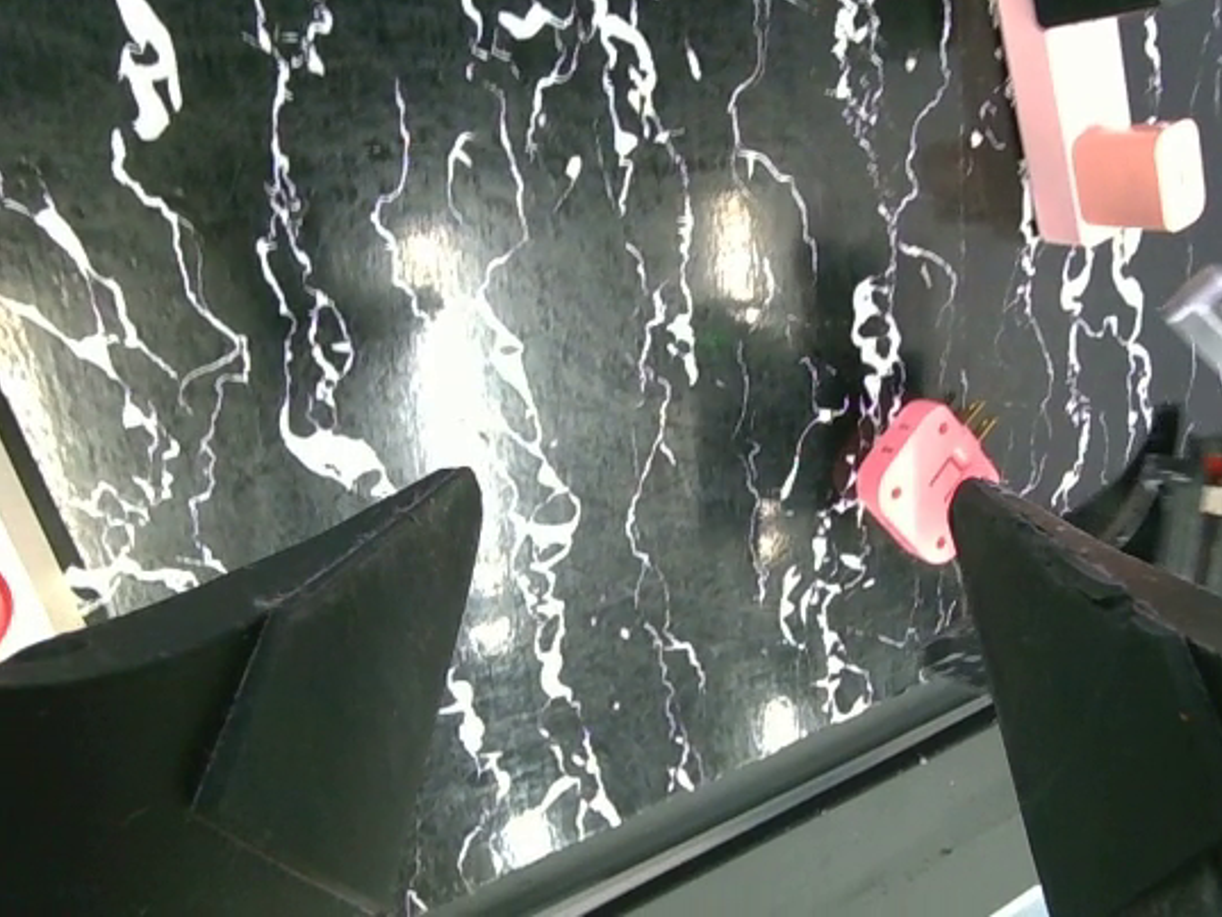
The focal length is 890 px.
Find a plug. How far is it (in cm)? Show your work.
Pixel: (920, 476)
Endpoints: (888, 533), (969, 429)
Size in the image = √((969 − 888)² + (533 − 429)²) = 132 px
True size ≈ 6.0 cm
Distance from the camera = focal length × true size / size in the image = 890 × 6.0 / 132 = 40.5 cm
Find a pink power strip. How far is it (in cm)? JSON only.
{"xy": [1068, 73], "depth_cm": 37.6}
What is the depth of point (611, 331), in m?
0.319
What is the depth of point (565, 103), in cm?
29.7
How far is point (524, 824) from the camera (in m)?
0.335
